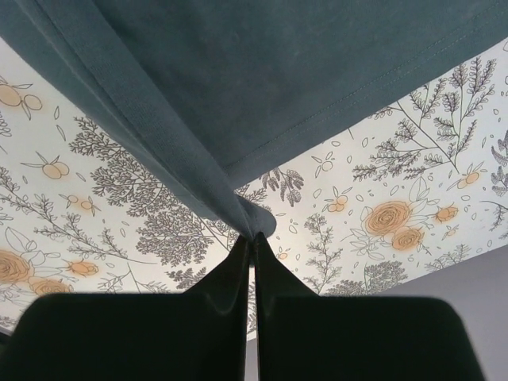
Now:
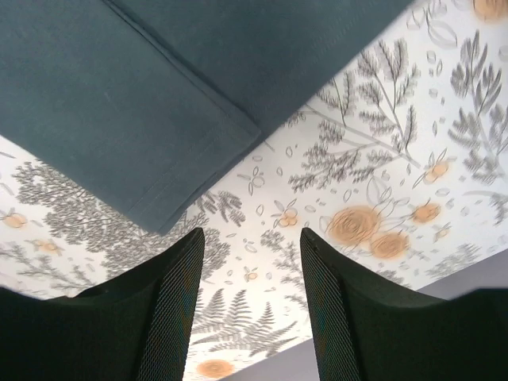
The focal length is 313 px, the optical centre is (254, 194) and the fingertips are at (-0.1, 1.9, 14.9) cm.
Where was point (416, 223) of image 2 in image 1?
[435, 222]
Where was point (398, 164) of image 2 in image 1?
[443, 169]
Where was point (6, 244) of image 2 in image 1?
[33, 196]
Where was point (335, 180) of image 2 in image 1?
[390, 175]
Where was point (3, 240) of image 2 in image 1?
[31, 191]
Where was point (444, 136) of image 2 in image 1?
[487, 150]
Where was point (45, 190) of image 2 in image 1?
[106, 141]
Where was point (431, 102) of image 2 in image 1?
[490, 119]
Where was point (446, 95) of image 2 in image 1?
[503, 116]
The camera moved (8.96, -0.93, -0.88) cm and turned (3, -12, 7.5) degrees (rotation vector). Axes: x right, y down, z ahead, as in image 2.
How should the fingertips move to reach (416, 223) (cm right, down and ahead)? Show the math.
Same point in image 1: (435, 222)
Lens distortion: small
Corrected for the turn = (435, 222) rotated by (-3, 12, -7.5) degrees = (541, 212)
Shift in x = 541 - 416 = 125 px
Pixels from centre = 541 - 254 = 287 px
Depth = (focal length * move right - pixels from centre * move ahead) / shift = (313 * 8.96 - 287 * (-0.88)) / 125 = (2804.48 - (-252.56)) / 125 = 3057.04 / 125 = 24.5 cm
Right of the camera: about 12.9 cm
Down from the camera: about 2.3 cm
From the fingertips = (right, down, depth) - fingertips = (12.9, 2.3, 24.5) - (-0.1, 1.9, 14.9) = (13.0, 0.4, 9.6) cm
If I closed now, would that point be between the fingertips? no
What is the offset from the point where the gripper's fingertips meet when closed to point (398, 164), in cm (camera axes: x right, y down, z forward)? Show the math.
Same point in image 1: (443, 169)
Lens distortion: small
Corrected for the turn = (443, 169) rotated by (-3, 12, -7.5) degrees = (540, 149)
Shift in x = 540 - 398 = 142 px
Pixels from centre = 540 - 254 = 286 px
Depth = (focal length * move right - pixels from centre * move ahead) / shift = (313 * 8.96 - 286 * (-0.88)) / 142 = (2804.48 - (-251.68)) / 142 = 3056.16 / 142 = 21.5 cm
Right of the camera = (x - centre x) * depth / focal length = (398 - 254) * 21.5 / 313 = 9.9 cm
Down from the camera = (y - centre y) * depth / focal length = (164 - 194) * 21.5 / 313 = -2.1 cm
From the fingertips = (right, down, depth) - fingertips = (9.9, -2.1, 21.5) - (-0.1, 1.9, 14.9) = (10.0, -4.0, 6.6) cm
If I closed now, would that point be between the fingertips? no
